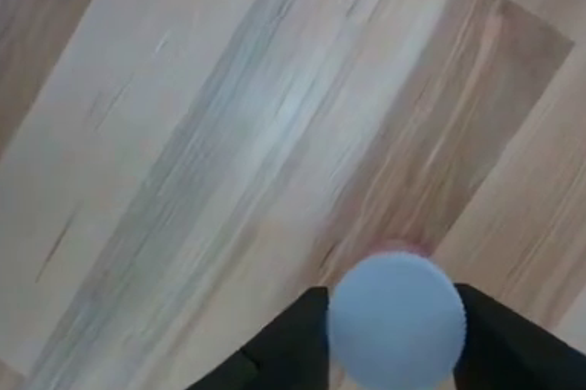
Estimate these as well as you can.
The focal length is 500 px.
Operator: What is the distance between the camera and the white cap at (398,323)? Answer in cm. No need to be exact. Number only.
Robot: 9
Operator: Compared to 7 centimeters, is the white cap at (398,323) wider?
Robot: no
